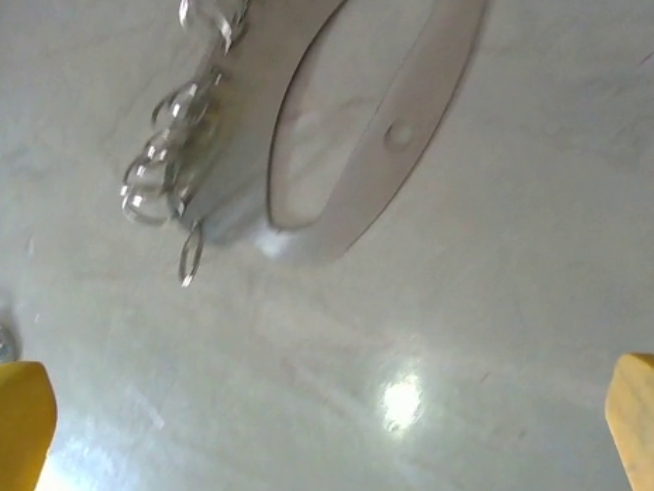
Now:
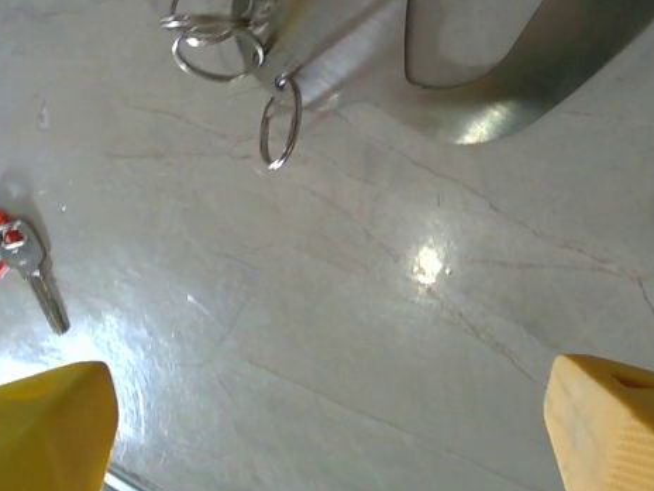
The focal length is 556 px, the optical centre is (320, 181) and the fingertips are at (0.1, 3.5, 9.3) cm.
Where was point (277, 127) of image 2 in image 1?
[192, 256]
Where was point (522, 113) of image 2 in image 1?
[336, 247]
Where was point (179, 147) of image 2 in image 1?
[127, 270]
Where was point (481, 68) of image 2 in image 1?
[311, 217]
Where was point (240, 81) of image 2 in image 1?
[168, 224]
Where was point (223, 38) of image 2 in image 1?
[158, 196]
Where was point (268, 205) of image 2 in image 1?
[186, 312]
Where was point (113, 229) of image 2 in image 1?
[74, 333]
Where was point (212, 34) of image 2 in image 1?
[151, 192]
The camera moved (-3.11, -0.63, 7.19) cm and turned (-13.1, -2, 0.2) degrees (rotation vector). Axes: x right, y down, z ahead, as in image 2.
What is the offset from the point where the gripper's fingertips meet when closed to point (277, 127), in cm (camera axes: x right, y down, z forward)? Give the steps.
Match in image 1: (192, 256)
Lens distortion: small
Without the rotation = (192, 256) rotated by (13.1, 2, -0.2) degrees = (213, 129)
Disparity in x = 213 - 277 = -64 px
Pixels from centre = 213 - 320 = -107 px
Depth = (focal length * move right - pixels from centre * move ahead) / disparity = (556 * (-3.11) - (-107) * 7.19) / (-64) = (-1729.16 - (-769.33)) / (-64) = -959.83 / (-64) = 15.0 cm
Right of the camera = (x - centre x) * depth / focal length = (277 - 320) * 15.0 / 556 = -1.2 cm
Down from the camera = (y - centre y) * depth / focal length = (127 - 181) * 15.0 / 556 = -1.5 cm
From the fingertips = (right, down, depth) - fingertips = (-1.2, -1.5, 15.0) - (0.1, 3.5, 9.3) = (-1.3, -5.0, 5.7) cm
Between the fingers? no
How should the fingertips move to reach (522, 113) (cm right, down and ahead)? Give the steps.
Match in image 1: (336, 247)
Lens distortion: small
Without the rotation = (336, 247) rotated by (13.1, 2, -0.2) degrees = (356, 119)
Disparity in x = 356 - 522 = -166 px
Pixels from centre = 356 - 320 = 36 px
Depth = (focal length * move right - pixels from centre * move ahead) / disparity = (556 * (-3.11) - 36 * 7.19) / (-166) = (-1729.16 - 258.84) / (-166) = -1988 / (-166) = 12.0 cm
Right of the camera = (x - centre x) * depth / focal length = (522 - 320) * 12.0 / 556 = 4.4 cm
Down from the camera = (y - centre y) * depth / focal length = (113 - 181) * 12.0 / 556 = -1.5 cm
From the fingertips = (right, down, depth) - fingertips = (4.4, -1.5, 12.0) - (0.1, 3.5, 9.3) = (4.3, -5.0, 2.7) cm
Between the fingers? no
